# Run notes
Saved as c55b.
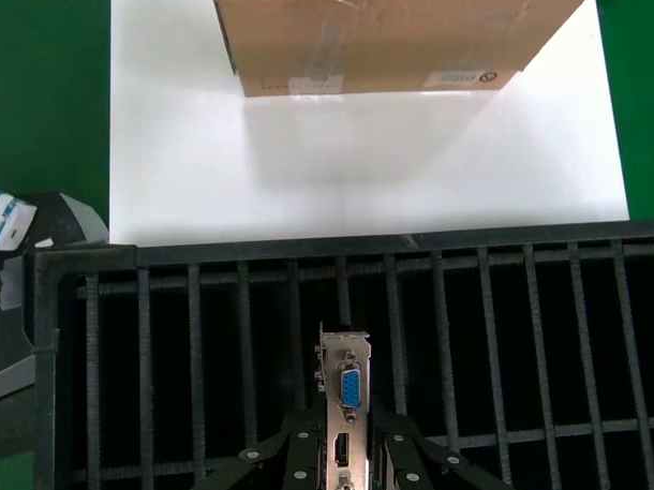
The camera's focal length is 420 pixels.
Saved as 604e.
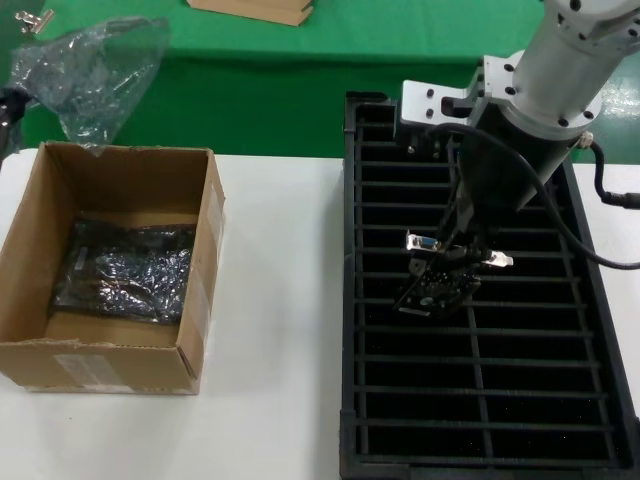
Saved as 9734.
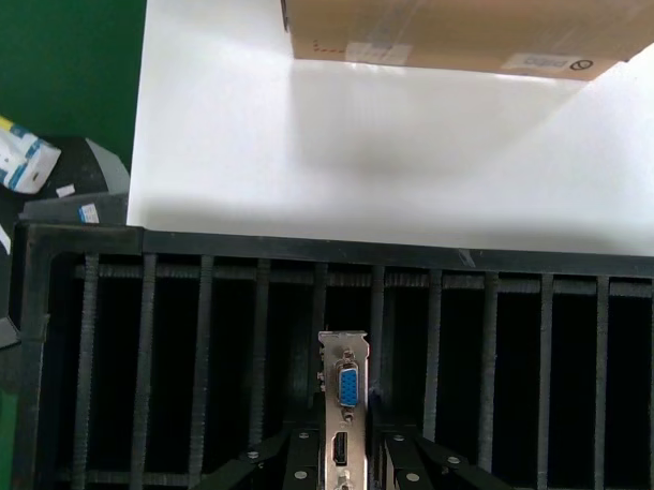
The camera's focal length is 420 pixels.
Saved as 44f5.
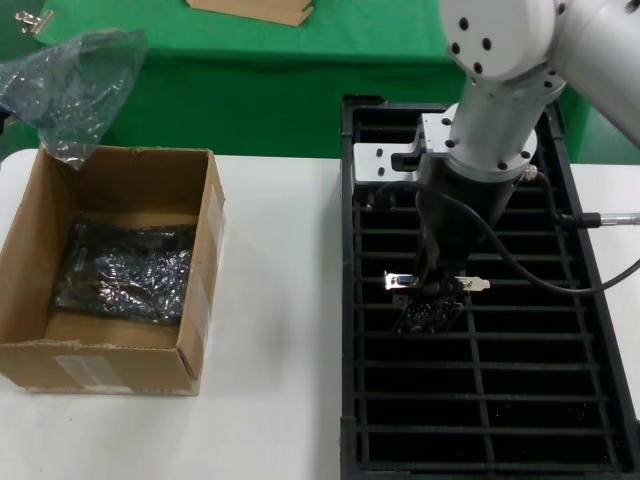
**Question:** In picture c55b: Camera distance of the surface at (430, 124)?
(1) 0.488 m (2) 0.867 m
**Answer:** 1

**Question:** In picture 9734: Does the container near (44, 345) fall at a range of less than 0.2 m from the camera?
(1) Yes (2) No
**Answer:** 2

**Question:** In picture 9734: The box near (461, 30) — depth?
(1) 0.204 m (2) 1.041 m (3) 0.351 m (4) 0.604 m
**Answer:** 3

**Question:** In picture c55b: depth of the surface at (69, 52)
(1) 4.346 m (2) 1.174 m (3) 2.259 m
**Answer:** 2

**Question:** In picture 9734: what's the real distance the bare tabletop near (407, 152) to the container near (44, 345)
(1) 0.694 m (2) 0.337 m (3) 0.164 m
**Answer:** 2

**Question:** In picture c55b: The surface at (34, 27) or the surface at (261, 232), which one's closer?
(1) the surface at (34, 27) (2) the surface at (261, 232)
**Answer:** 2

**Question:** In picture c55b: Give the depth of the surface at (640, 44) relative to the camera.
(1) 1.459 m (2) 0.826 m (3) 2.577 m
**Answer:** 2

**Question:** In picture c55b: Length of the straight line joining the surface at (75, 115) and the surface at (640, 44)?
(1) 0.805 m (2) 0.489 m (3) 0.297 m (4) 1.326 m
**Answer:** 4

